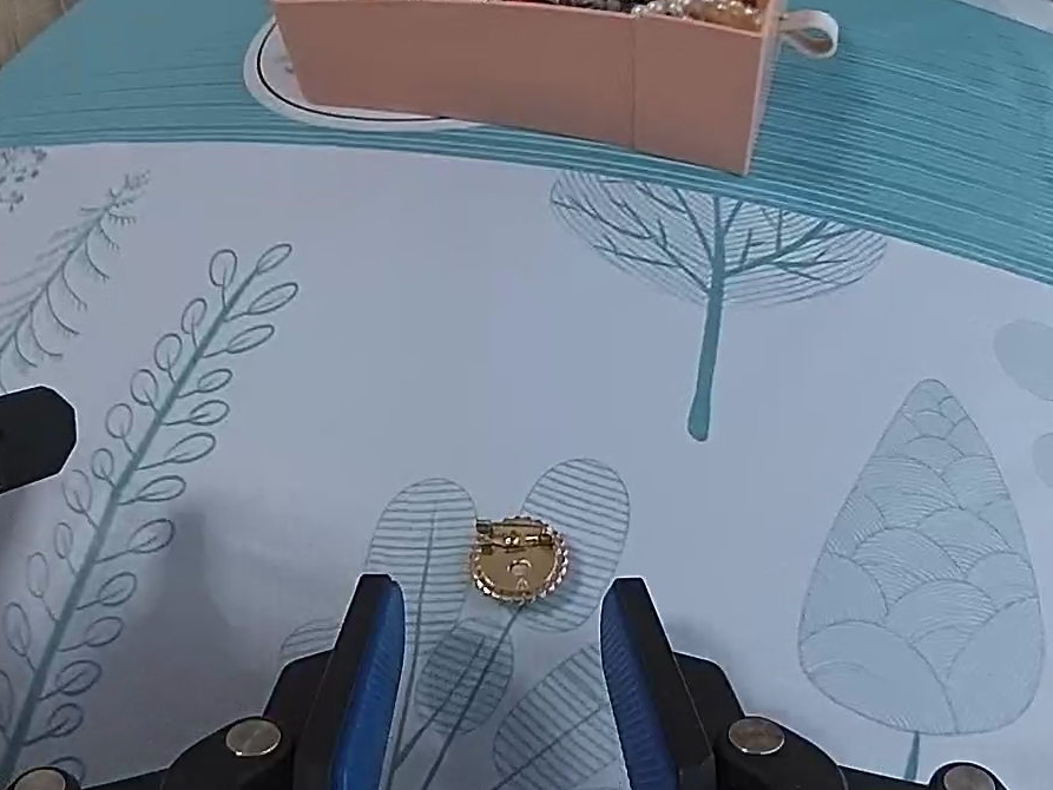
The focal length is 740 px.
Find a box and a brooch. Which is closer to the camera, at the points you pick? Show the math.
Box: at (515, 68), depth: about 20.8 cm
Brooch: at (519, 561), depth: about 14.0 cm
Compare the depths: 14.0 < 20.8
Answer: brooch
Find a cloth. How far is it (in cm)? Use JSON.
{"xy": [880, 369], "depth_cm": 16.1}
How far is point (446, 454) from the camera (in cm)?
15.8
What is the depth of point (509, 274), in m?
0.187
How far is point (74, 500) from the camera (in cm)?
15.9
